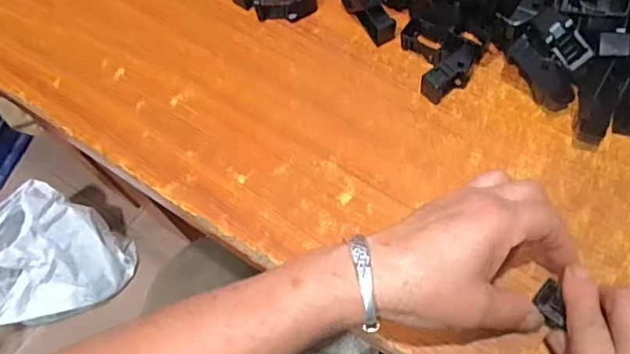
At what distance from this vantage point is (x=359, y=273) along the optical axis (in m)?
0.283

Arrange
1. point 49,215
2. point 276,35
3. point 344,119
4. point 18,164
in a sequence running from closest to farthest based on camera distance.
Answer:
point 344,119 < point 276,35 < point 49,215 < point 18,164

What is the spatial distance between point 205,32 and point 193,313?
0.276 meters

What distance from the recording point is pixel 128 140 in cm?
43.9

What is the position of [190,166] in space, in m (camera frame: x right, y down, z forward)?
(-0.090, -0.007, 0.419)

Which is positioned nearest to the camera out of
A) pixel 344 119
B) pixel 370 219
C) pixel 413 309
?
pixel 413 309

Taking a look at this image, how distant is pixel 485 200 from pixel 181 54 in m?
0.292

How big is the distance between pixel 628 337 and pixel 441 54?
0.249 metres

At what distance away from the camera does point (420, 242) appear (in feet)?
0.951

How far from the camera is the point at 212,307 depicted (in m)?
0.288

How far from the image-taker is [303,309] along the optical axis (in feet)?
0.913

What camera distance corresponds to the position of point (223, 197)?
0.402 m

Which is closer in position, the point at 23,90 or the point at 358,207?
the point at 358,207

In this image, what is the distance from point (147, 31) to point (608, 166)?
387mm

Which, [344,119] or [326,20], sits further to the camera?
[326,20]

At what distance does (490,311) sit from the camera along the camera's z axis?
0.293m

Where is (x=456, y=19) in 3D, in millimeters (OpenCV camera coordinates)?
(112, -122, 425)

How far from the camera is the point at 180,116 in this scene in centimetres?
44.4

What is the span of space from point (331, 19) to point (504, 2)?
143 mm

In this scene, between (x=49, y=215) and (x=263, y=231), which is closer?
(x=263, y=231)

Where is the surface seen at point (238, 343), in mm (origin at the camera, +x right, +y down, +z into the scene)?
(-37, 83, 276)

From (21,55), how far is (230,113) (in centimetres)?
19.1

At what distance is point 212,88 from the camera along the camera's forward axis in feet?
1.498
